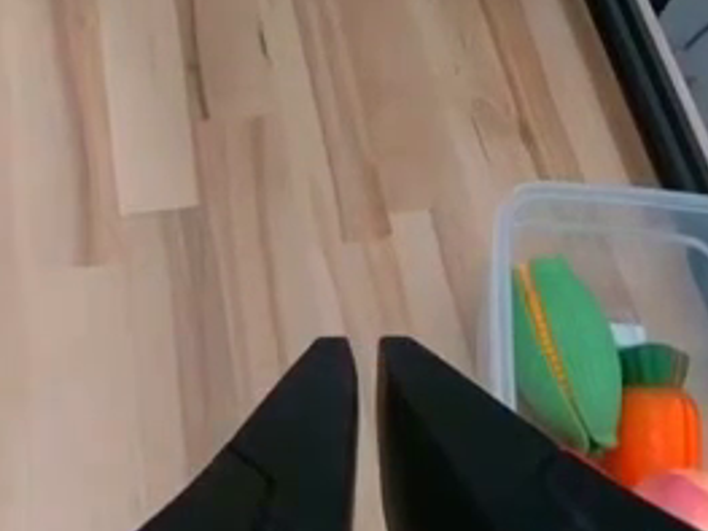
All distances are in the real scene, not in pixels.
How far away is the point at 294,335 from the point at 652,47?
27.5 cm

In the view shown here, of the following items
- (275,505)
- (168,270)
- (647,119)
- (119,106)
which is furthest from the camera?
(647,119)

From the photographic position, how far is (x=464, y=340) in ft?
1.465

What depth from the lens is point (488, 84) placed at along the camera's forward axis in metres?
0.514

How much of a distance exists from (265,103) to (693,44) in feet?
4.473

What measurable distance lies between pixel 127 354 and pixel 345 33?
0.229 meters

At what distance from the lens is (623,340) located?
45.1cm

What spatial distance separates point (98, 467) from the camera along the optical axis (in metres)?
0.394

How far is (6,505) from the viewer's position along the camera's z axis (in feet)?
1.254

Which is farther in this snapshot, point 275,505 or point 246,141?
point 246,141

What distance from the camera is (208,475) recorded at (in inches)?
2.74

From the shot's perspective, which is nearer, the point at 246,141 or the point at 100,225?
the point at 100,225

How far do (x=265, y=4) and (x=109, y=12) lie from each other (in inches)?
3.63

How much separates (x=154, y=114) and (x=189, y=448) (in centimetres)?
18.4

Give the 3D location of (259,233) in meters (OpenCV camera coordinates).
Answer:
(-0.050, -0.017, 0.453)

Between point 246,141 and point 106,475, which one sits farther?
point 246,141

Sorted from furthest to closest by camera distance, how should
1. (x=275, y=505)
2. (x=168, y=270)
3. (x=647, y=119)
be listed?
(x=647, y=119) → (x=168, y=270) → (x=275, y=505)

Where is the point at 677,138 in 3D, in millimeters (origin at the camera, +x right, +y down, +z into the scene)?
(179, -71, 497)

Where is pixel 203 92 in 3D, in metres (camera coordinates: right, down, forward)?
(-0.085, -0.097, 0.483)

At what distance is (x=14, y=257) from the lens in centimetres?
42.9

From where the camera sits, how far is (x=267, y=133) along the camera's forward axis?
479mm

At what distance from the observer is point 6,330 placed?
413 millimetres
